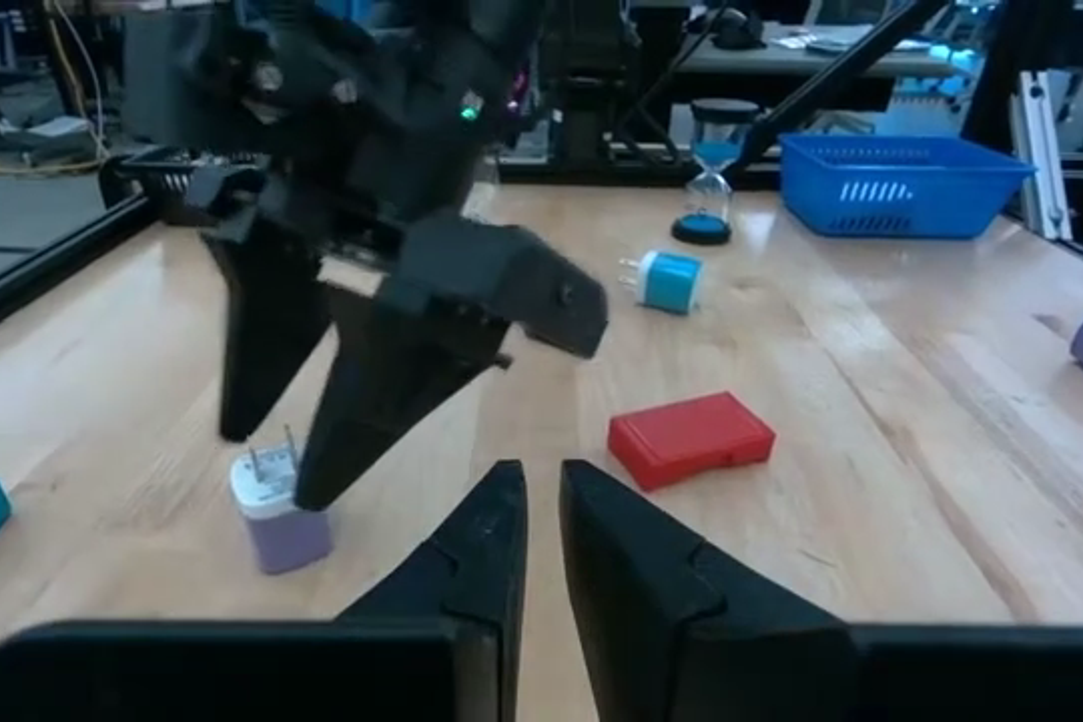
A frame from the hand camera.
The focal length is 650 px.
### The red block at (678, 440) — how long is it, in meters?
about 0.064 m

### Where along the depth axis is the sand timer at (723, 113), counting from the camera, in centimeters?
about 45.8 cm

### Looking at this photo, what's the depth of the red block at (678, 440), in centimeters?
about 26.7 cm

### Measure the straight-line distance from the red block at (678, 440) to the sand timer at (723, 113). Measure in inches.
about 11.7 in

